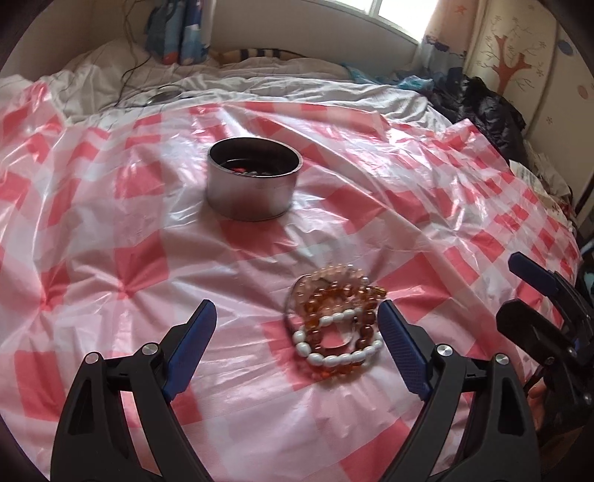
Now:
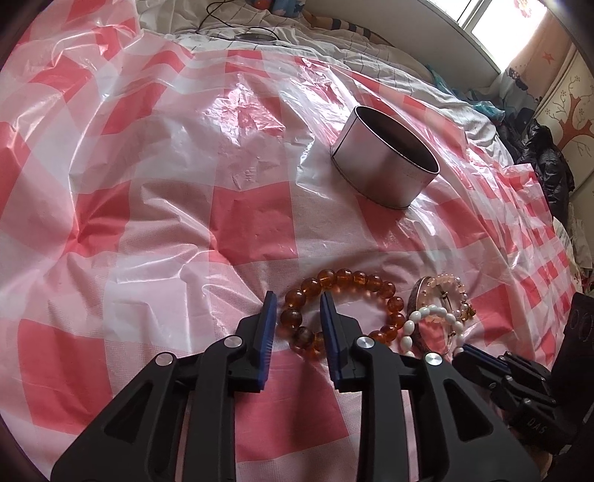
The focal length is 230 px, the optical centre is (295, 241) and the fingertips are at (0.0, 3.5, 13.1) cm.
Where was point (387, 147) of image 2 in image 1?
[230, 174]
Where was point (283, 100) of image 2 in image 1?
[162, 161]
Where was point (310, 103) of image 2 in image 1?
[194, 151]
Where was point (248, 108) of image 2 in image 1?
[135, 178]
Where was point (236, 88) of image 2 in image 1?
[128, 164]
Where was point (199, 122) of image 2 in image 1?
[100, 204]
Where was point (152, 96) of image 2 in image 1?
[72, 191]
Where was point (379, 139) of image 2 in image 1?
[223, 169]
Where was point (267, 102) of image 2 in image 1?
[152, 167]
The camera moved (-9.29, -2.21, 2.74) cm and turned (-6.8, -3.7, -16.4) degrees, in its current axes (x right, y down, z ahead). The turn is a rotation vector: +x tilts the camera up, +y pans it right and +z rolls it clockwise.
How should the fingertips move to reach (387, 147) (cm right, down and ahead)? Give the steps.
In image 1: (230, 174)
Lens distortion: too large to triangulate
Depth by eye ≈ 15.2 cm
Right of the camera ≈ 6.9 cm
Down from the camera ≈ -7.0 cm
Offset = (right, down, depth) − fingertips = (6.9, -7.0, 15.2) − (0.0, 3.5, 13.1) = (6.9, -10.5, 2.1) cm
Between the fingers? no
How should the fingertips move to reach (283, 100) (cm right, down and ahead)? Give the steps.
In image 1: (162, 161)
Lens distortion: too large to triangulate
Depth by eye ≈ 19.7 cm
Right of the camera ≈ -1.2 cm
Down from the camera ≈ -14.0 cm
Offset = (right, down, depth) − fingertips = (-1.2, -14.0, 19.7) − (0.0, 3.5, 13.1) = (-1.2, -17.5, 6.6) cm
Between the fingers? no
